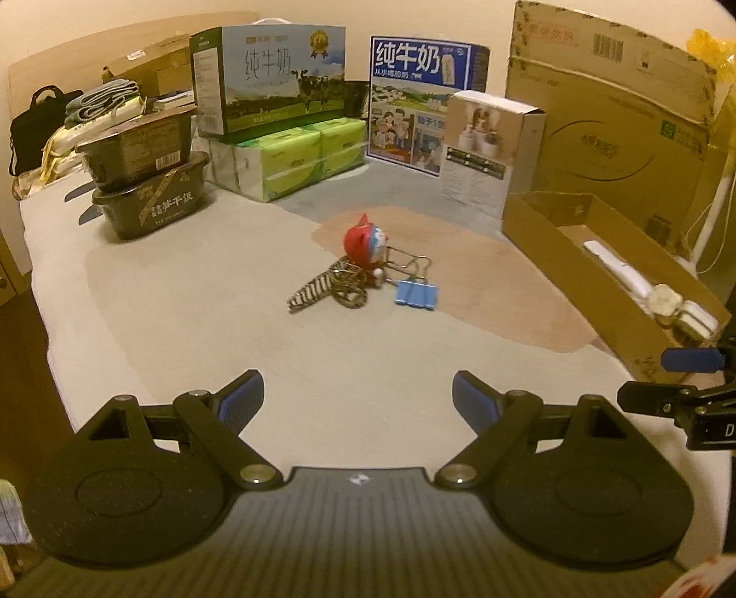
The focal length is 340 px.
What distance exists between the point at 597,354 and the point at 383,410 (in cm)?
24.2

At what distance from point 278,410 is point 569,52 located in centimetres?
67.1

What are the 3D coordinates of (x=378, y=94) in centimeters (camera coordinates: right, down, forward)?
(4.2, -40.8, 62.8)

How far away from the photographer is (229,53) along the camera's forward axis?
39.7cm

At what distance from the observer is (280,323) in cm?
32.6

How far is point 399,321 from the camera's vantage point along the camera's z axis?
1.099 feet

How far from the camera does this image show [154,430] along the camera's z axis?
8.0cm

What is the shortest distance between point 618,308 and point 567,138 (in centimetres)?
36.1

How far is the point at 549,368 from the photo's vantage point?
11.35 inches

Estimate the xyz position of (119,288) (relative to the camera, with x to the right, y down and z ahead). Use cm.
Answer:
(-30.1, -0.3, 35.6)

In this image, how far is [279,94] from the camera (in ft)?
1.663

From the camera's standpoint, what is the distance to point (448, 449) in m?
0.230

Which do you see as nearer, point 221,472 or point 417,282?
point 221,472

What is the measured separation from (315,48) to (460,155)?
1.075 ft

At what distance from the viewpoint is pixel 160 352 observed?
11.29 inches

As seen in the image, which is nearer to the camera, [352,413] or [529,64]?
[352,413]

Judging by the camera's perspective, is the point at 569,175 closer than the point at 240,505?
No
